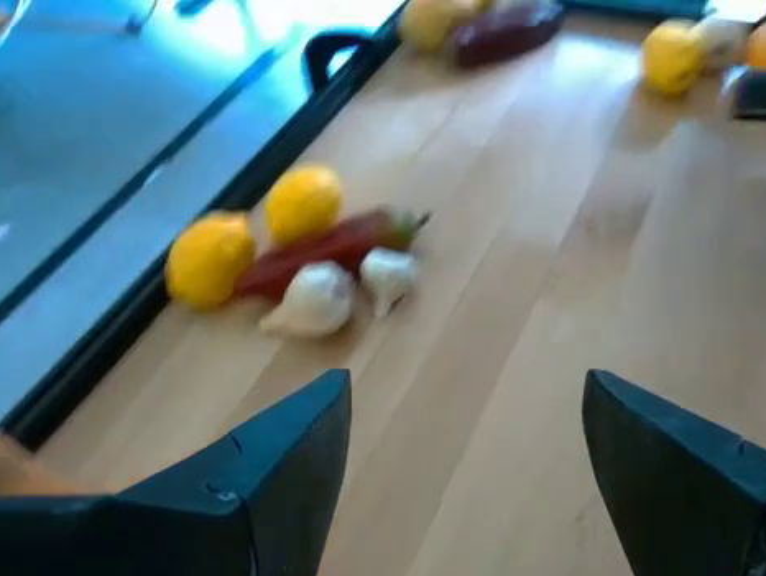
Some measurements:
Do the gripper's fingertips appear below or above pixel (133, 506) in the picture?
In the picture, the gripper's fingertips are above pixel (133, 506).

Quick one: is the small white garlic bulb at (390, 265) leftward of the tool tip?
yes

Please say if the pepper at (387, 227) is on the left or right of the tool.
left

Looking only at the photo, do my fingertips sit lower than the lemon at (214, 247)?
Yes.

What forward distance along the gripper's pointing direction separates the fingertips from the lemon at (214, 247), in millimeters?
The lemon at (214, 247): 252mm.

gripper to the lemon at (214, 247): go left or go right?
Confirmed: left.

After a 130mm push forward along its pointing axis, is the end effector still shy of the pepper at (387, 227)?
yes

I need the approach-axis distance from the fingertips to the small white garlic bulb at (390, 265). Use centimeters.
24.0cm ahead.

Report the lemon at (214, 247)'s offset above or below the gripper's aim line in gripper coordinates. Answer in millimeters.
You'd move 33mm down.

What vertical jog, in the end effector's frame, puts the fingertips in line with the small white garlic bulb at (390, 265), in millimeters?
The gripper should go 42mm down.

